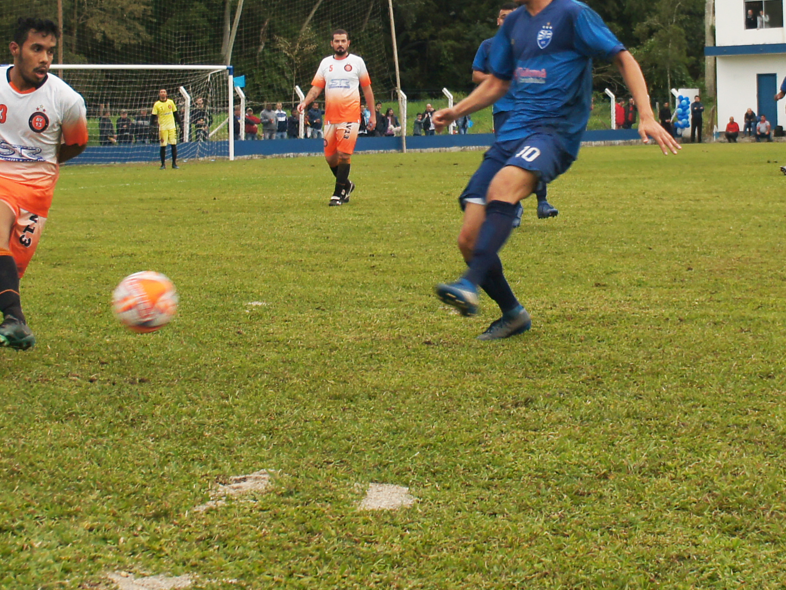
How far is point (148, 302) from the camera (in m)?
4.64
